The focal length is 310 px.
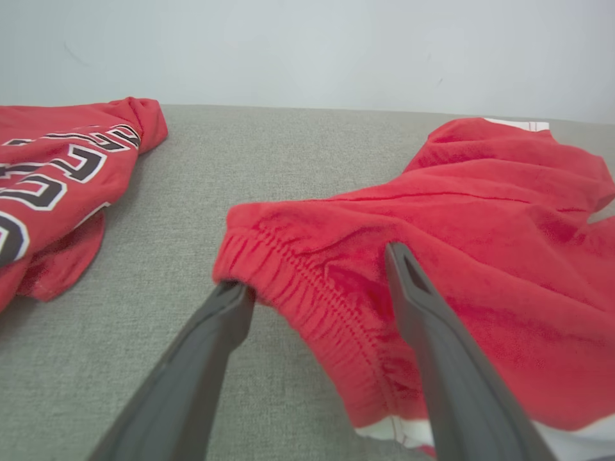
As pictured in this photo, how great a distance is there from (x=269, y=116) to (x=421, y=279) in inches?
12.20

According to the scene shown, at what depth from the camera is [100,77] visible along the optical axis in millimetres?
494

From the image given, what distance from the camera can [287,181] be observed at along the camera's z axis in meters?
0.245

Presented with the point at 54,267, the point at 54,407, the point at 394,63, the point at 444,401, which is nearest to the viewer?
the point at 444,401

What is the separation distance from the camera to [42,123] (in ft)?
0.740

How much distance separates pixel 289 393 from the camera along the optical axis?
13.9 centimetres

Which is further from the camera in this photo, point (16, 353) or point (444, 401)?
point (16, 353)

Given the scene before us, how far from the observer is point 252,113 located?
0.360 m

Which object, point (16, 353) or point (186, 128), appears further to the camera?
point (186, 128)

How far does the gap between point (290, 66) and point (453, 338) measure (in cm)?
52.8

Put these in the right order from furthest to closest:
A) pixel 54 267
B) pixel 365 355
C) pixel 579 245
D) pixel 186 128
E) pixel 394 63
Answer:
pixel 394 63 → pixel 186 128 → pixel 579 245 → pixel 54 267 → pixel 365 355

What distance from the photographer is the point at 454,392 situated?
0.195 feet

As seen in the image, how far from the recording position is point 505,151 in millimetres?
209

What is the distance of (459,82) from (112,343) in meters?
0.622

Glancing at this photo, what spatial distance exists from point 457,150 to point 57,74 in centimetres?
59.4

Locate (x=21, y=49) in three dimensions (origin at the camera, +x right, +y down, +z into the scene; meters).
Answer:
(-0.427, -0.271, 0.460)

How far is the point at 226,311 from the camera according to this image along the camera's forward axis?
82mm

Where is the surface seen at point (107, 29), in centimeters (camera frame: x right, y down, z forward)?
(-29.1, -29.3, 45.7)

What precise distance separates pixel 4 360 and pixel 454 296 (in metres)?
0.209

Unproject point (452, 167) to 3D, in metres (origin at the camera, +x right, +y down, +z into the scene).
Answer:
(0.086, -0.038, 0.181)

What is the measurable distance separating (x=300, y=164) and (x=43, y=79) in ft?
1.639

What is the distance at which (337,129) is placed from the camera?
32.9 centimetres
